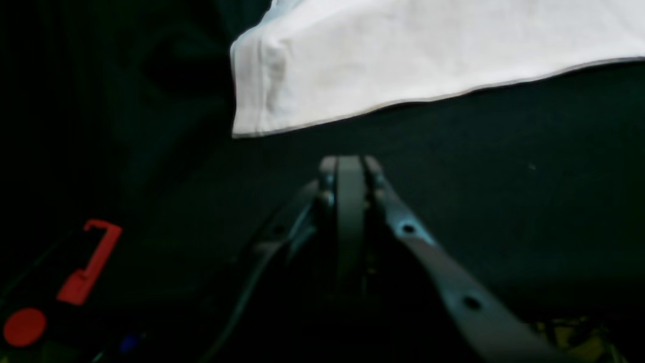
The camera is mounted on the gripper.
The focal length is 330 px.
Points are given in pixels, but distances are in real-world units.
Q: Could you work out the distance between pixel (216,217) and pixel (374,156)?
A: The 3D distance between pixel (216,217) and pixel (374,156) comes to 11 centimetres.
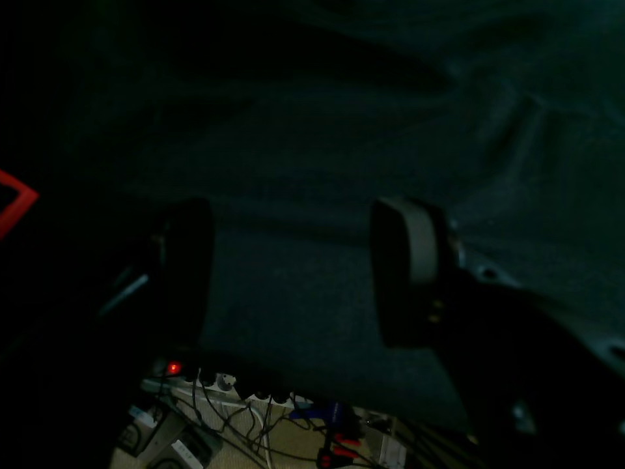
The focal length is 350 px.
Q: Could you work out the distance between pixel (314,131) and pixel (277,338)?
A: The 3D distance between pixel (314,131) and pixel (277,338) comes to 11 centimetres.
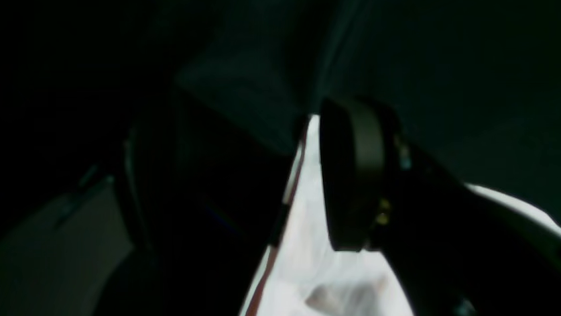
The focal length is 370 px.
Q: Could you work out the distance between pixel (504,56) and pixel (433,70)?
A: The 3D distance between pixel (504,56) and pixel (433,70) comes to 4 centimetres.
